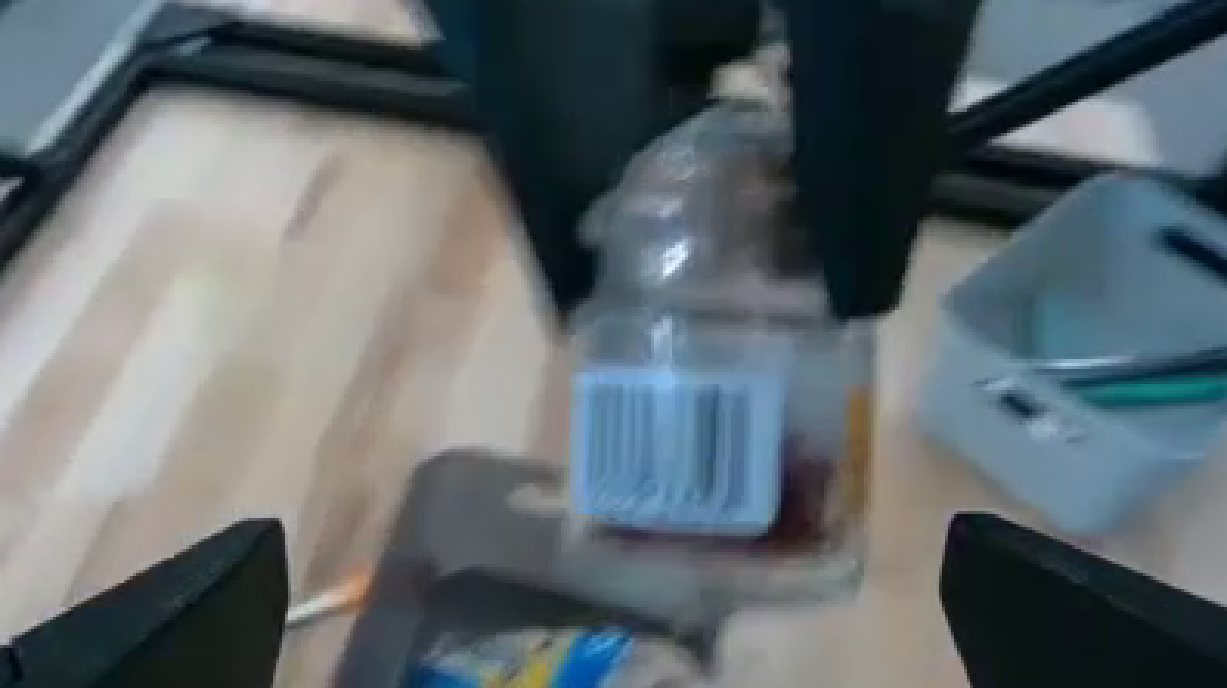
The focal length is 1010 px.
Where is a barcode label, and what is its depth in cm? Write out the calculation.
Pixel: (677, 447)
Edges: (571, 446), (778, 455)
Apparent size = √((778 - 571)² + (455 - 446)²) = 207 px
True size ≈ 2.5 cm
Depth = focal length · true size / apparent size = 1010 · 2.5 / 207 = 12.2 cm
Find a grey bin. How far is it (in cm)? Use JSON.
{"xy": [1129, 274], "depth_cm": 59.7}
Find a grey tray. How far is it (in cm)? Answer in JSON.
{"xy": [463, 584], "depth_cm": 46.7}
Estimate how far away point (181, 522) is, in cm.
48.0
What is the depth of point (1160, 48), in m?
0.565
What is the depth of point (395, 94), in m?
0.691
